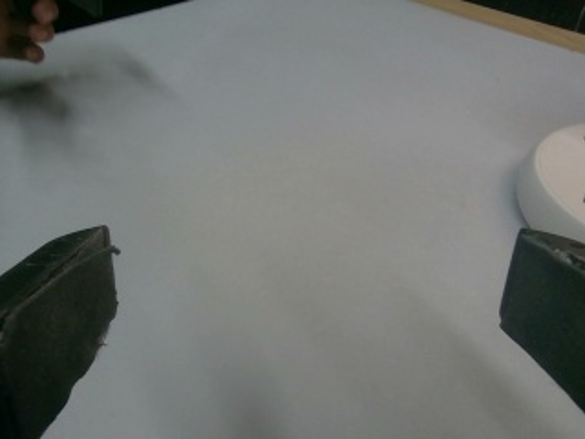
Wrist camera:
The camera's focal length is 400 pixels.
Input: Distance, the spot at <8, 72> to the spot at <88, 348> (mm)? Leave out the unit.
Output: 461
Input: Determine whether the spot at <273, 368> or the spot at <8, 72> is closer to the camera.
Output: spot at <273, 368>
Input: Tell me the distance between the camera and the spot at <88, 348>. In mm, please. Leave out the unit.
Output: 74
